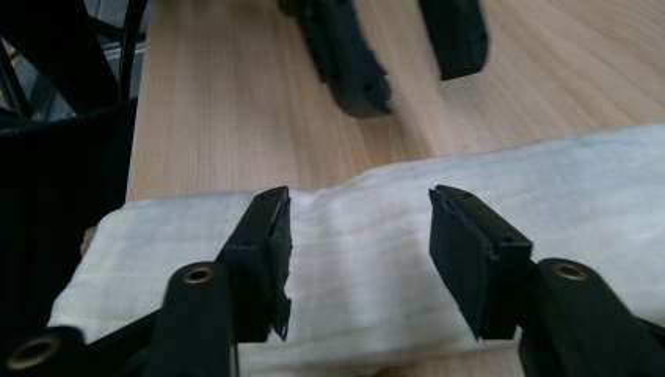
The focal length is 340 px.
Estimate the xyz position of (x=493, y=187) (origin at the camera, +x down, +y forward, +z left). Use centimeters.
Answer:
(0.0, 12.6, -6.0)

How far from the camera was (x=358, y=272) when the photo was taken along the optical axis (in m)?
0.119

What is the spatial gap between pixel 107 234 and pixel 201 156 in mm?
54

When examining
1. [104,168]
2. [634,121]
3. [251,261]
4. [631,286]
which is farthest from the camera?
[104,168]

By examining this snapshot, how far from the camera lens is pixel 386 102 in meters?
0.120

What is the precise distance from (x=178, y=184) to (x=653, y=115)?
218 millimetres

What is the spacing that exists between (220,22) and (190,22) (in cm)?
2.1

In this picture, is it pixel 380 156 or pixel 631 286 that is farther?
pixel 380 156

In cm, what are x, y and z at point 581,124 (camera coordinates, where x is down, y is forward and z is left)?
(-2.9, 15.3, -11.3)

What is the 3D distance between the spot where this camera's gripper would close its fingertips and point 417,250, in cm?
2.7

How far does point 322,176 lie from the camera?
0.154 m

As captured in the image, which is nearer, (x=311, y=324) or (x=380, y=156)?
(x=311, y=324)

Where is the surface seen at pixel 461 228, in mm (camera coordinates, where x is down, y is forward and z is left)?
(9, 78, -30)

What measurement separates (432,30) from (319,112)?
0.064 metres

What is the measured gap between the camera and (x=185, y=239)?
0.124 meters

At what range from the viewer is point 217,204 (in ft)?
0.446

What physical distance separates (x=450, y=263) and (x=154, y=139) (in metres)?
0.157

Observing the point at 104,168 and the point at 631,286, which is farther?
the point at 104,168

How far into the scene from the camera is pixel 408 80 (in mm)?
176

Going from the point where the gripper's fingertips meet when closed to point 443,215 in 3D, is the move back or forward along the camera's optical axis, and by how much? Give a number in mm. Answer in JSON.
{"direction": "back", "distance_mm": 25}

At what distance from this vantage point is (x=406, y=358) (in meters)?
0.109

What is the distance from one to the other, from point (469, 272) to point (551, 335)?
0.072 ft

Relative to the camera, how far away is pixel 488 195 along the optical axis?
12.1 cm

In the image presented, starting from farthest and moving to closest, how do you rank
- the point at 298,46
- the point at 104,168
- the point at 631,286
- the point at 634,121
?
the point at 104,168, the point at 298,46, the point at 634,121, the point at 631,286

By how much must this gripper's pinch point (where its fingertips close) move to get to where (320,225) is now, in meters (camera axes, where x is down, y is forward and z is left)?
(0.008, 0.019, 0.013)

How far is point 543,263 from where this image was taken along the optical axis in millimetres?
64

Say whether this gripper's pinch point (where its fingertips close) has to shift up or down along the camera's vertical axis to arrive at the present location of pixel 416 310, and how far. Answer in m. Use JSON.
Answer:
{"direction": "down", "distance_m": 0.033}
